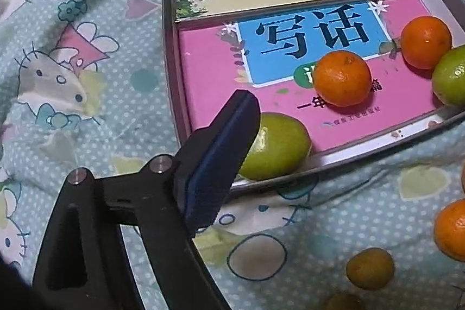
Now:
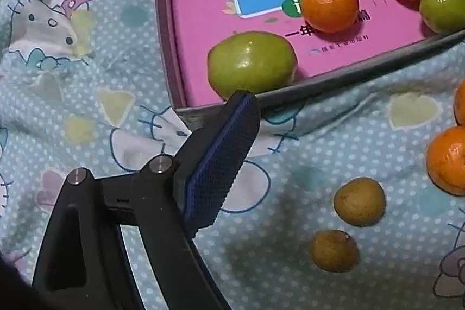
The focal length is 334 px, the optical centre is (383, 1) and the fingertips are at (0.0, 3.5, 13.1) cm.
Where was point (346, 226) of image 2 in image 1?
[357, 289]
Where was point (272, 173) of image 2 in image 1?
[289, 245]
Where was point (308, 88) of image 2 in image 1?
[322, 169]
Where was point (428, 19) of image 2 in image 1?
[440, 94]
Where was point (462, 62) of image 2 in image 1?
out of view
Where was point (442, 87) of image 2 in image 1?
[451, 159]
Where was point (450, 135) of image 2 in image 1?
[457, 208]
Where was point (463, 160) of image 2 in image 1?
out of view
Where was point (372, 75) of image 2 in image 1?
[384, 154]
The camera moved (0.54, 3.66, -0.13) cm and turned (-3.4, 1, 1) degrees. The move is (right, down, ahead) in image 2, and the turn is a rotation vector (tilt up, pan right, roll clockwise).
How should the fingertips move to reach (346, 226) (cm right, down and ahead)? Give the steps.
Match in image 1: (357, 289)
Lens distortion: too large to triangulate
Depth ≈ 14.7 cm
Right of the camera ≈ -1.9 cm
Down from the camera ≈ 11.9 cm
From the fingertips = (right, down, depth) - fingertips = (-1.9, 11.9, 14.7) - (0.0, 3.5, 13.1) = (-1.9, 8.4, 1.6) cm
Is that point where the fingertips would close? no
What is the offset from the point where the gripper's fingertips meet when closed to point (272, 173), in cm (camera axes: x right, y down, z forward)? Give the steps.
Match in image 1: (289, 245)
Lens distortion: too large to triangulate
Depth ≈ 14.9 cm
Right of the camera ≈ -5.7 cm
Down from the camera ≈ 8.8 cm
From the fingertips = (right, down, depth) - fingertips = (-5.7, 8.8, 14.9) - (0.0, 3.5, 13.1) = (-5.7, 5.3, 1.8) cm
Is that point where the fingertips would close? no
